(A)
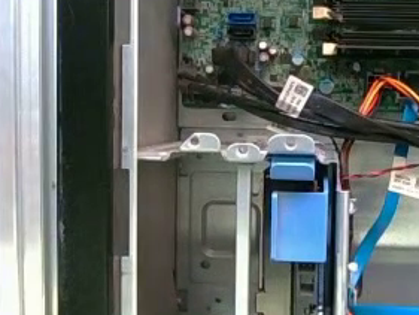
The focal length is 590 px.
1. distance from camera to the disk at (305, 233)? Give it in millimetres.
219 mm
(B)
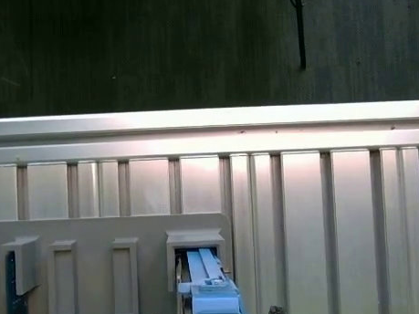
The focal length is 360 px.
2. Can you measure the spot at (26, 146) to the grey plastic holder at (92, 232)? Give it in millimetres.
86 mm
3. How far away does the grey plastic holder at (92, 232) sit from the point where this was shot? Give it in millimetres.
264 mm
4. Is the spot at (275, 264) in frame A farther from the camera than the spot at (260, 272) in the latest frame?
No
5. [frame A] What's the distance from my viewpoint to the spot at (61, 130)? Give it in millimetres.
216 mm
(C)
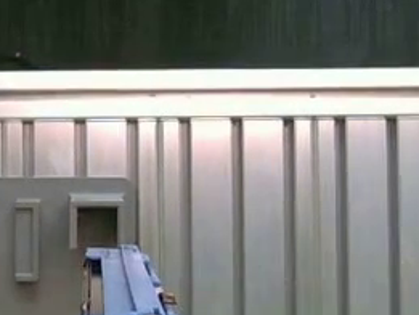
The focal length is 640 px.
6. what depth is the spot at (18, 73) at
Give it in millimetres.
465 mm
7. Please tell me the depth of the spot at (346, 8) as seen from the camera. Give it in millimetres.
1370 mm
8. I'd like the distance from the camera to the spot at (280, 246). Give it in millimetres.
505 mm
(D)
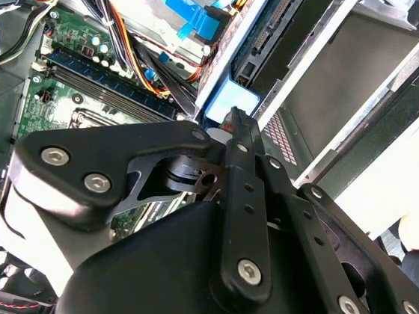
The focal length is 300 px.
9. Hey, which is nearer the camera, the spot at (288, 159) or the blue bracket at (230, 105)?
The blue bracket at (230, 105)
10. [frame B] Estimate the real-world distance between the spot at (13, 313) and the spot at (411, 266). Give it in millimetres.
300 mm
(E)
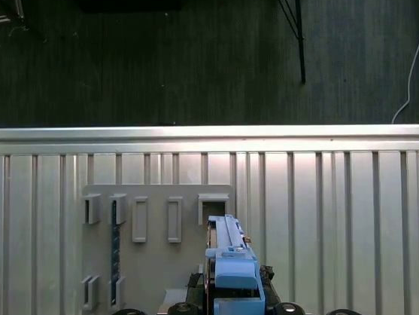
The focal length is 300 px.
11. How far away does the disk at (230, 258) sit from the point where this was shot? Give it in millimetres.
143 mm
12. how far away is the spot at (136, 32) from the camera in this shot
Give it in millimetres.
1254 mm
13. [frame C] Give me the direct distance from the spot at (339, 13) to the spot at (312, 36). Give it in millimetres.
74 mm
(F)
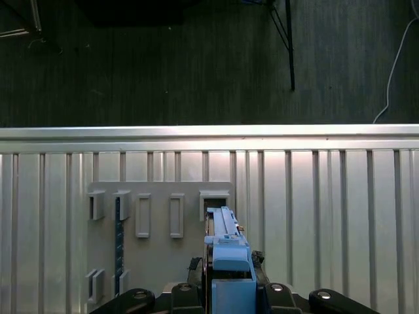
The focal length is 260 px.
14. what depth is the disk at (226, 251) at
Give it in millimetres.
138 mm
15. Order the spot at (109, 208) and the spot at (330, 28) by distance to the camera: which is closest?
The spot at (109, 208)
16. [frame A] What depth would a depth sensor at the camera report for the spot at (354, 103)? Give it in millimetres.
346 mm
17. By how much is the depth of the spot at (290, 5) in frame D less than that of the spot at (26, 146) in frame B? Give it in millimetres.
129 mm
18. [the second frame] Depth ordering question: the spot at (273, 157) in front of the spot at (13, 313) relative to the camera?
No
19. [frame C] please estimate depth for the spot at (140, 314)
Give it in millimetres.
175 mm
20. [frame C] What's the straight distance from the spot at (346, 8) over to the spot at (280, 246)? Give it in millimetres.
968 mm
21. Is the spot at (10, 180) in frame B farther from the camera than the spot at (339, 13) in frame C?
No
